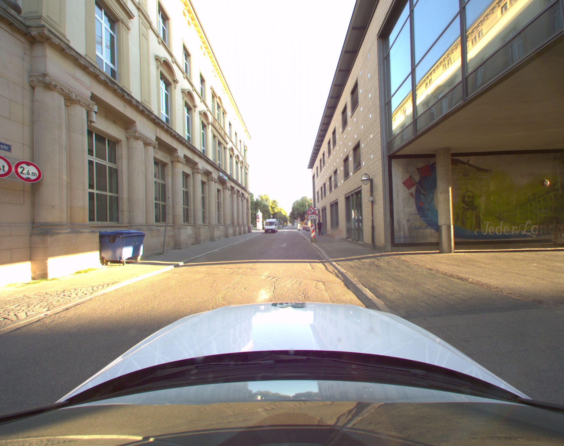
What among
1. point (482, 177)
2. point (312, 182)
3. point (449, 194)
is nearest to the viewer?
point (449, 194)

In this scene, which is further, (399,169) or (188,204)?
(188,204)

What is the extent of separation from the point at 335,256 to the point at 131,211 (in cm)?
972

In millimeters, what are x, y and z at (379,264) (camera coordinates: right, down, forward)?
(3120, 1419, 7053)

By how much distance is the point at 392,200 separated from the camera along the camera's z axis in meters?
9.23

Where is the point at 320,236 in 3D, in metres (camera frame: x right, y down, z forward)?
(3.78, 1.56, 23.12)

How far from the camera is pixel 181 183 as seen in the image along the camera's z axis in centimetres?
1394

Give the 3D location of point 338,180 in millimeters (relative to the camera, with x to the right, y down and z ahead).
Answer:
(4394, -3364, 17556)

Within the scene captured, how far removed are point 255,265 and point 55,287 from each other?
216 inches

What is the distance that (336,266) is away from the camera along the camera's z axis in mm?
7487

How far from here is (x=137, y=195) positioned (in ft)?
32.9

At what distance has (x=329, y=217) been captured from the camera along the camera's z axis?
22090 mm

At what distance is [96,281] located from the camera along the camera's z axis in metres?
6.15

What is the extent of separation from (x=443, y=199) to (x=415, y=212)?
1107 millimetres

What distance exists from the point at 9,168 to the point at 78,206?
185cm

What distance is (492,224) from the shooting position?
919cm

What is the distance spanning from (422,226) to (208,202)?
55.4 feet

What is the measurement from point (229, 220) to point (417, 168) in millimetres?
19958

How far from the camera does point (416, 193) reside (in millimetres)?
9241

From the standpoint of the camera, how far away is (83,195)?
7.30 m

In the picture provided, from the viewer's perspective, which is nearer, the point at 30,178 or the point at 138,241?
the point at 30,178

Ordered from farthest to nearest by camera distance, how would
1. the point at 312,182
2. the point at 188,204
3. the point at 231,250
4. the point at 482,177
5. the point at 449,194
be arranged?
the point at 312,182 → the point at 188,204 → the point at 231,250 → the point at 482,177 → the point at 449,194
